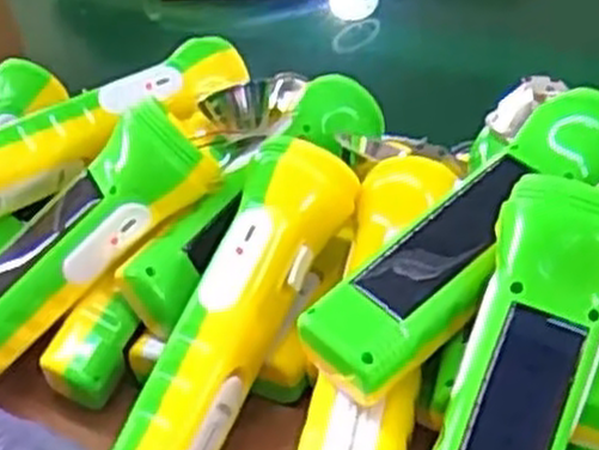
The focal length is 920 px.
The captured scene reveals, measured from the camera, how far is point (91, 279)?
0.430 m

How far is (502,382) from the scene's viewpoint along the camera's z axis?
12.65 inches

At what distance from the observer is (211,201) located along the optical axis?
435 mm

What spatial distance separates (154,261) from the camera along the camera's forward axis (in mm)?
414

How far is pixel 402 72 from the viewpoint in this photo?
1052 mm

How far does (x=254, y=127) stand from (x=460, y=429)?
0.663 feet

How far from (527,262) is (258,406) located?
0.167 meters

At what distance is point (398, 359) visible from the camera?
1.122ft

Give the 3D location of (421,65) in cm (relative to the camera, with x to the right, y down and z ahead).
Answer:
(13.6, -17.8, 103.4)

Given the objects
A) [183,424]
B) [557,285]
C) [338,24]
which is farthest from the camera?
[338,24]

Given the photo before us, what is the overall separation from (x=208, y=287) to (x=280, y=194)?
0.167 feet

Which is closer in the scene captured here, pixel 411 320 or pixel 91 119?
pixel 411 320

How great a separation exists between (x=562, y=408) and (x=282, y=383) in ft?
0.482

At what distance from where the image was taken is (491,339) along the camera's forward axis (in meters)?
0.324

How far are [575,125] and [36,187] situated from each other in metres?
0.257

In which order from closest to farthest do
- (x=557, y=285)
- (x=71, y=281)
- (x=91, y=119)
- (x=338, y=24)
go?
1. (x=557, y=285)
2. (x=71, y=281)
3. (x=91, y=119)
4. (x=338, y=24)

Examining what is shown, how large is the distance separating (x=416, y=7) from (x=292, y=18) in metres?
0.170

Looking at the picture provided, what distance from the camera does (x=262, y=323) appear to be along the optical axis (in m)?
0.396

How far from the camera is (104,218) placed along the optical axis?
0.418 meters

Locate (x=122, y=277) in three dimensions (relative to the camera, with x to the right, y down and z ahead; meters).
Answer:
(-0.081, 0.024, 0.422)

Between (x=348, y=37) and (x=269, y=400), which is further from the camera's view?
(x=348, y=37)

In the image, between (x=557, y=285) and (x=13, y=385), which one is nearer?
(x=557, y=285)

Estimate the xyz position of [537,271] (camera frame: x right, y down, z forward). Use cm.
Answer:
(8.4, 1.6, 32.6)
